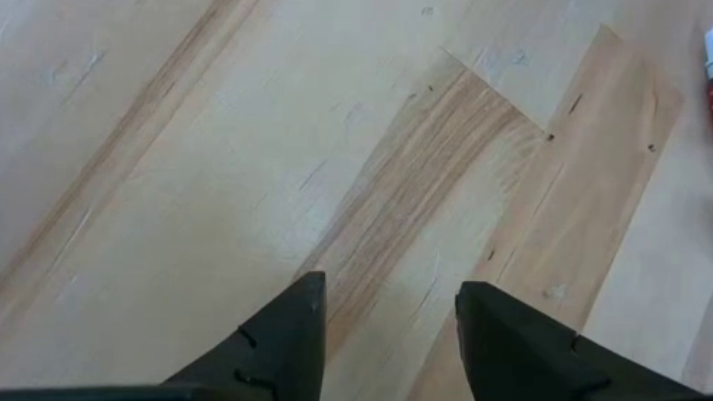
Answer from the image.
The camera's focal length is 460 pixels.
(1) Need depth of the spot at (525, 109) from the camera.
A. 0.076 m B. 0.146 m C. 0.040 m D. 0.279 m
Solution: B
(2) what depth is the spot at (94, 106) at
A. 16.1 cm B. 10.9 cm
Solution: B
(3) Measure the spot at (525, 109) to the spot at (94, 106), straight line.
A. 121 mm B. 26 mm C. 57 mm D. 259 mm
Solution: A
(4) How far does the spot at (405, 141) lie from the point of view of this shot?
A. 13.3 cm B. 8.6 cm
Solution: A
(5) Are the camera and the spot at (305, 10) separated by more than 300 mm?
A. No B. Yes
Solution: A
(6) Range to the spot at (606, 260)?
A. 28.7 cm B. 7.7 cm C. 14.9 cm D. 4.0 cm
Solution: C
